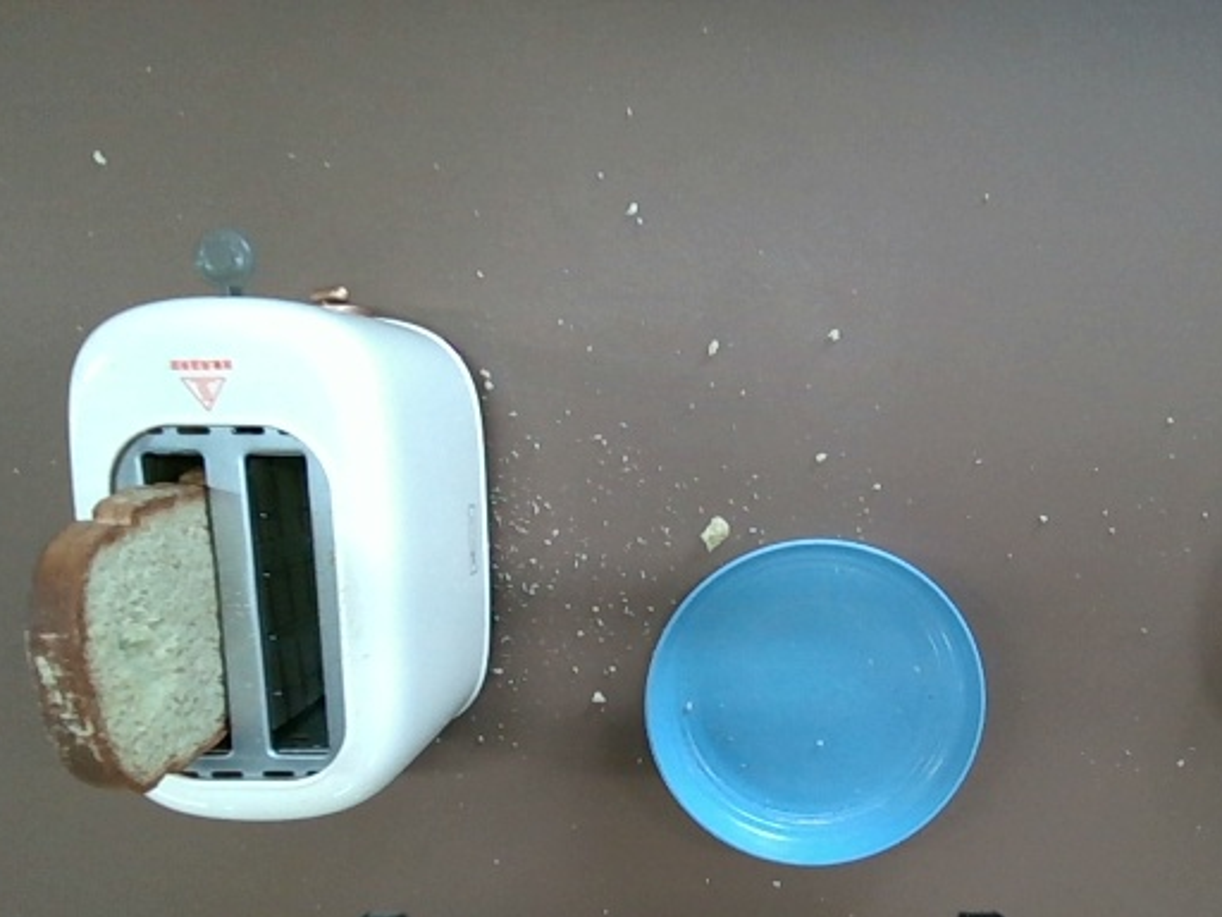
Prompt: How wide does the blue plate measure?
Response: around 19.8 cm

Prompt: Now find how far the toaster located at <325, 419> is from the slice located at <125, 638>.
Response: around 10.8 cm

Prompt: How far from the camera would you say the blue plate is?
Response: around 55.4 cm

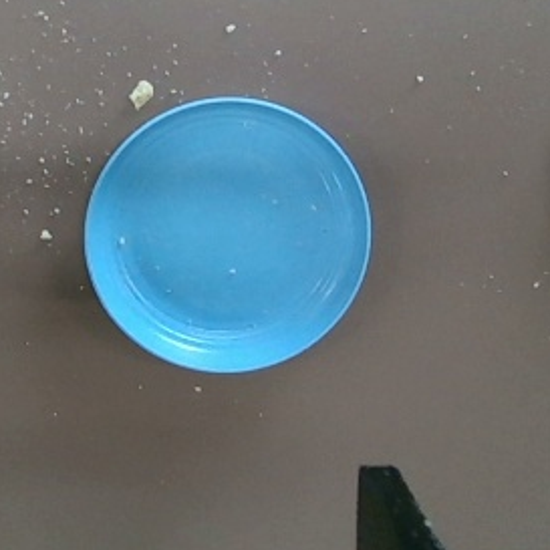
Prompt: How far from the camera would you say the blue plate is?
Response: around 55.3 cm

